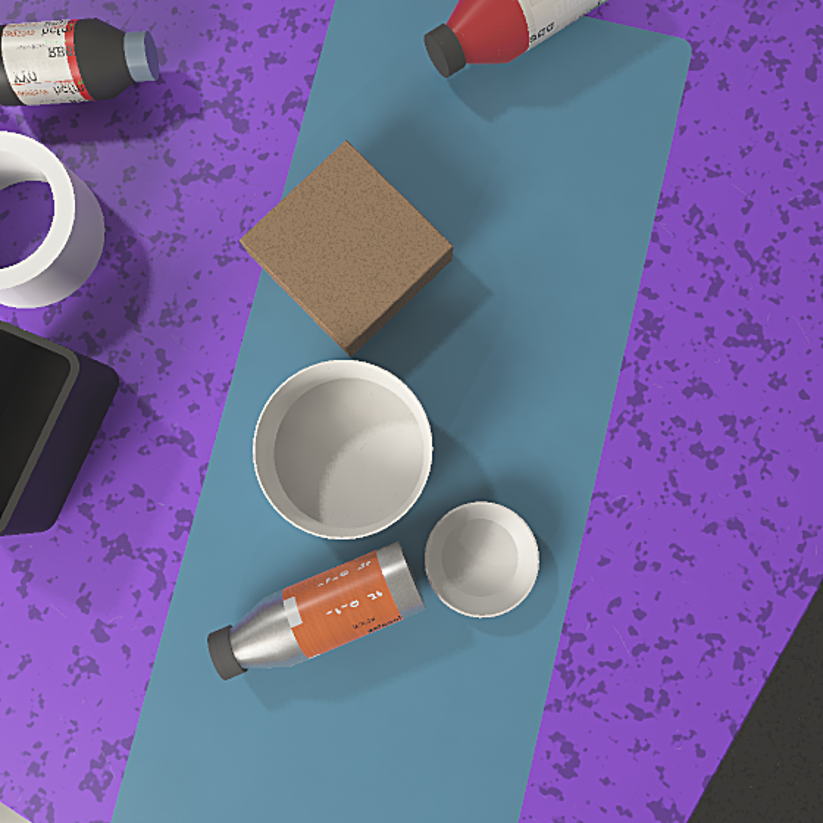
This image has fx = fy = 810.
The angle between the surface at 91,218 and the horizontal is 90°.
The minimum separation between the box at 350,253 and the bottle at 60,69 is 12.3 cm.
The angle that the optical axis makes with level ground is 84°.
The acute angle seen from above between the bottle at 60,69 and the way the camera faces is 89°.
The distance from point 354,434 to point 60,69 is 29.7 cm.
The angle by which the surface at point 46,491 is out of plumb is 0°.
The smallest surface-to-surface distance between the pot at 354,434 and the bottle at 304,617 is 1.3 cm.
